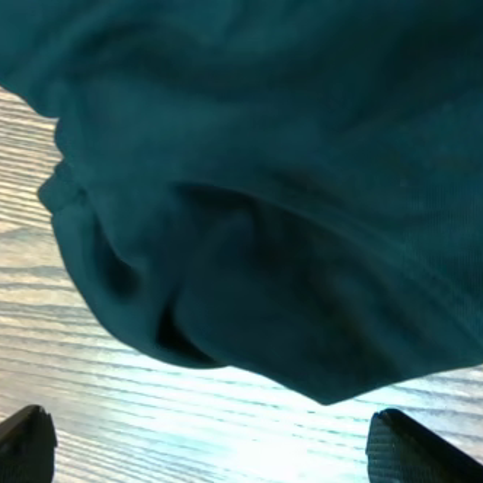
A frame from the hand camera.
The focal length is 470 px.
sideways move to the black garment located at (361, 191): 2.3in to the right
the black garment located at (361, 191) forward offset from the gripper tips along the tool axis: 4.1in
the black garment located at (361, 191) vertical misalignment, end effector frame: 0.8in up
